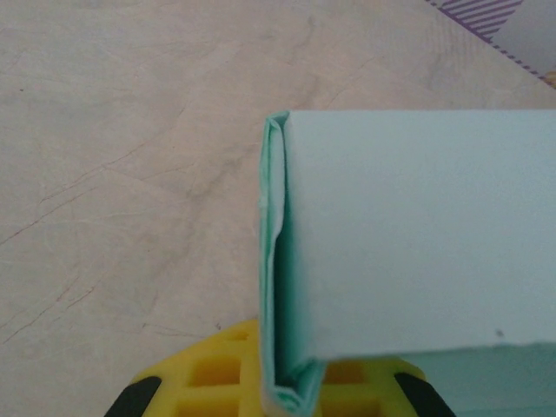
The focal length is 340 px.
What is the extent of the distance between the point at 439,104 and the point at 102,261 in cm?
28.8

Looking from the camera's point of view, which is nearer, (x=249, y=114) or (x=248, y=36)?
(x=249, y=114)

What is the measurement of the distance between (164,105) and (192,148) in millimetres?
35

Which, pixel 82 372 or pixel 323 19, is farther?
pixel 323 19

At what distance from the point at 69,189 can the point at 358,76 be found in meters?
0.23

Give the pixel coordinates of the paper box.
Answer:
(417, 234)

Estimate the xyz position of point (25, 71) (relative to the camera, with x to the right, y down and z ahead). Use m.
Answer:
(-0.128, -0.071, 0.174)

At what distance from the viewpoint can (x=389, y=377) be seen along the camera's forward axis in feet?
0.20

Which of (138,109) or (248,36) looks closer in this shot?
(138,109)

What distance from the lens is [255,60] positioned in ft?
0.80

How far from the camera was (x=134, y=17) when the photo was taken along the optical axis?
22.9cm

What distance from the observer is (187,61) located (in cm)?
22.0

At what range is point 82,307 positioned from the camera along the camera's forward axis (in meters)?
0.12

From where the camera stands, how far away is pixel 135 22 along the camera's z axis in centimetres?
22.7

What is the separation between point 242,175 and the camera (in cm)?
17.9

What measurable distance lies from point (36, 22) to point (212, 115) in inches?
4.60

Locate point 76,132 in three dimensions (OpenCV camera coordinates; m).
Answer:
(-0.094, -0.037, 0.163)

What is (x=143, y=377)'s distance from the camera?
63mm
